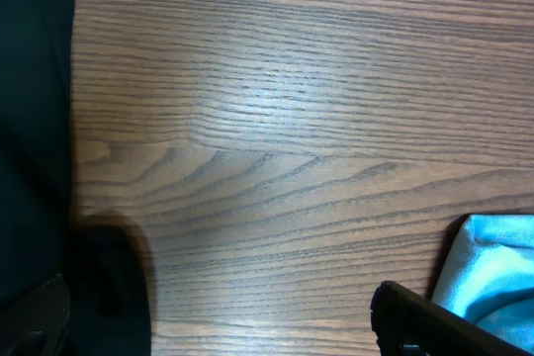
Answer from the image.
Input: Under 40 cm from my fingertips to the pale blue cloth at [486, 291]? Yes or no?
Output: Yes.
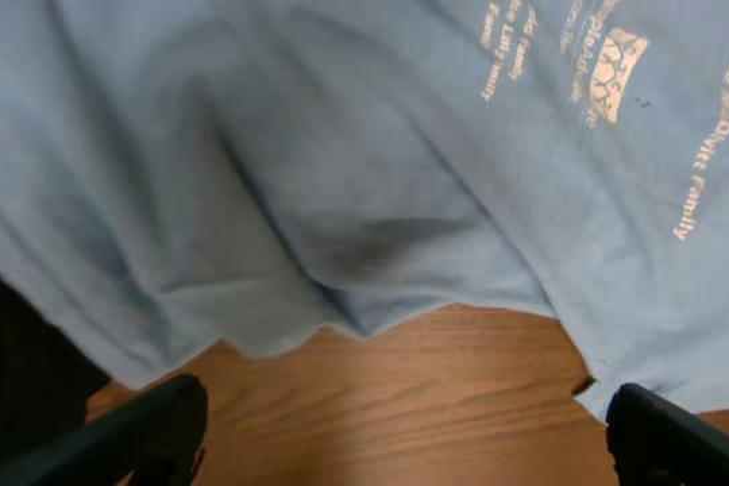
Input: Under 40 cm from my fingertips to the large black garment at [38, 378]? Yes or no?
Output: Yes.
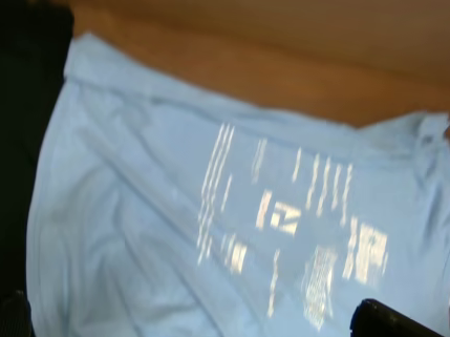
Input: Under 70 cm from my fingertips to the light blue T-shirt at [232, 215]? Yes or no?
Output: Yes.
